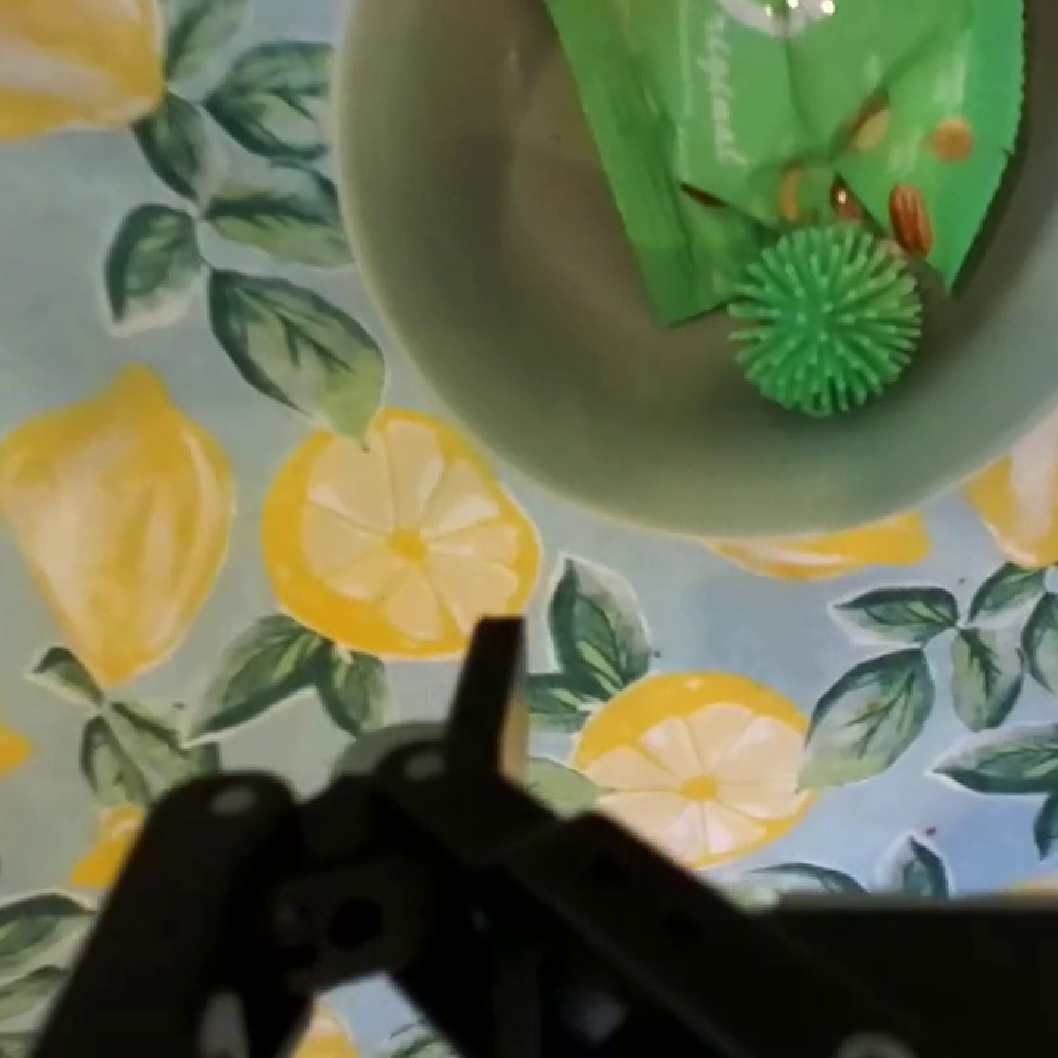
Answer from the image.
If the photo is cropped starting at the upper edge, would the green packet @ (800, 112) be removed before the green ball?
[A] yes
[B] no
[A]
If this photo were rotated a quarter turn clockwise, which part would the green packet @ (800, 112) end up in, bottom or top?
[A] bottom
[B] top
[A]
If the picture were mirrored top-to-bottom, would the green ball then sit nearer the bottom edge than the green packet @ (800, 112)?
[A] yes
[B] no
[B]
